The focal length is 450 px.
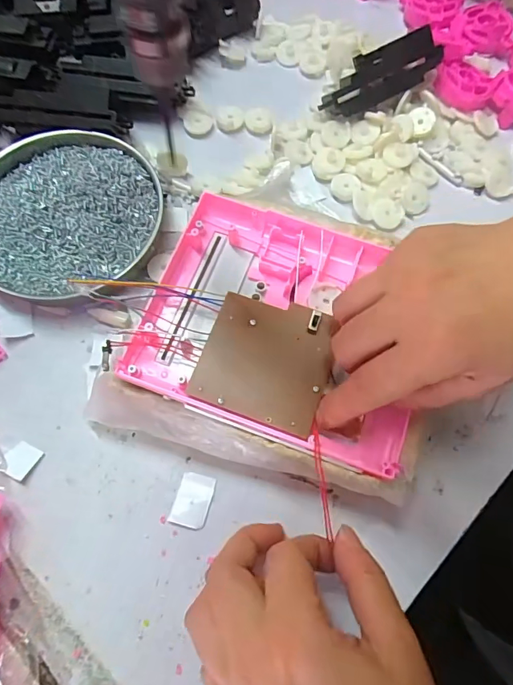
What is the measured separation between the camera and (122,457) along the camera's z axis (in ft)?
0.917

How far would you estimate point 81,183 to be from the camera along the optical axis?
0.330 metres

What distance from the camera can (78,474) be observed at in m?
0.275

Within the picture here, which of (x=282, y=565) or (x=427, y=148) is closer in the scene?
(x=282, y=565)

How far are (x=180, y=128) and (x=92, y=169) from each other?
0.080 meters

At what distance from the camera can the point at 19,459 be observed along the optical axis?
276 millimetres

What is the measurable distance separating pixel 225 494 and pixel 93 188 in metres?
0.233

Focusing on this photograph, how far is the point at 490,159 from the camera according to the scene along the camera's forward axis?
0.355 meters

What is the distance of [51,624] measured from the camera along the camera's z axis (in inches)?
9.77

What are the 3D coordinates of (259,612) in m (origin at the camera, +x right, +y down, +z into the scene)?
(0.001, 0.115, 0.193)

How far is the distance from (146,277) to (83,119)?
130mm

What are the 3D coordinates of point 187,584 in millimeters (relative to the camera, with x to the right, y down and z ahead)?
(-39, 136, 256)

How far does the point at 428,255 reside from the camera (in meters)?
0.210

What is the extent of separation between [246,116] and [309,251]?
153 millimetres

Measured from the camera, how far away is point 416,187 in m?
0.342

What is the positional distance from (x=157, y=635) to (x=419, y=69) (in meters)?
0.430

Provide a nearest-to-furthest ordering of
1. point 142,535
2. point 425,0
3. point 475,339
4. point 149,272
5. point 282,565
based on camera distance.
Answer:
point 475,339, point 282,565, point 142,535, point 149,272, point 425,0

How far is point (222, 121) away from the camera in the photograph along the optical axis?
366mm

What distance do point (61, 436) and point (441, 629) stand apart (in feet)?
0.875

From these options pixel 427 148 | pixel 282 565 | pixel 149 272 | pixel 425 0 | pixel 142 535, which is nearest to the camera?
pixel 282 565

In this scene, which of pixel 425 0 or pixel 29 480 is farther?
pixel 425 0

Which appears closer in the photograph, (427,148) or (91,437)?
(91,437)

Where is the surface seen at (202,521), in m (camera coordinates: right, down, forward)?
(-0.032, 0.106, 0.268)
